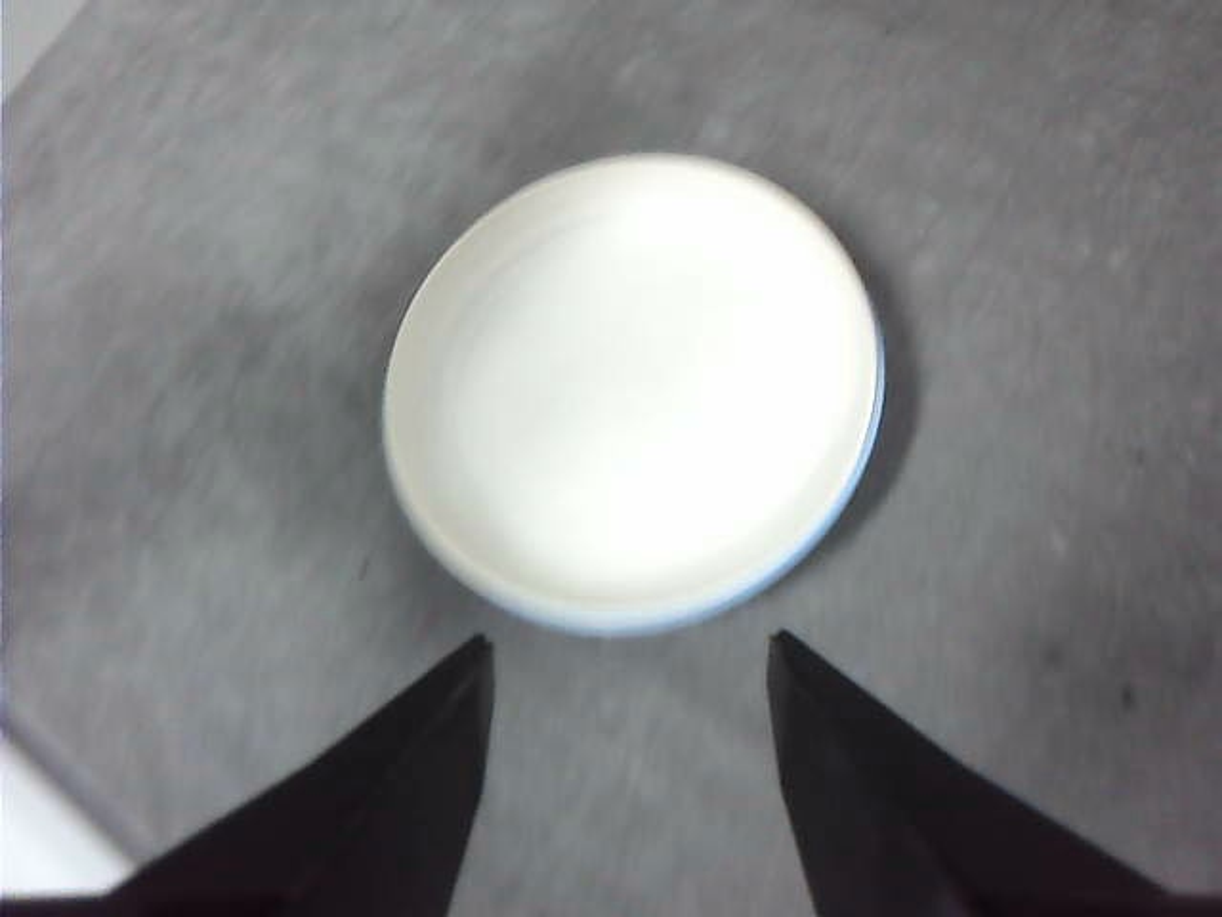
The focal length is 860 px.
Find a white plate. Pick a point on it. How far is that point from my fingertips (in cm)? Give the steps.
Where the fingertips would meet: at (633, 662), depth ≈ 12.3 cm
White plate: at (634, 381), depth ≈ 37.1 cm
Ahead = object depth − fingertip depth = 37.1 − 12.3 = 24.8 cm
Right of the fingertips ≈ 0.3 cm
Down from the fingertips ≈ -6.2 cm
Distance = √(ahead² + right² + down²) = √(24.8² + 0.3² + (-6.2)²) = 25.6 cm
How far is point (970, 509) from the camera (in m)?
0.32
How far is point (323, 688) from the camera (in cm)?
37.1
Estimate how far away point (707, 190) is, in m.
0.37
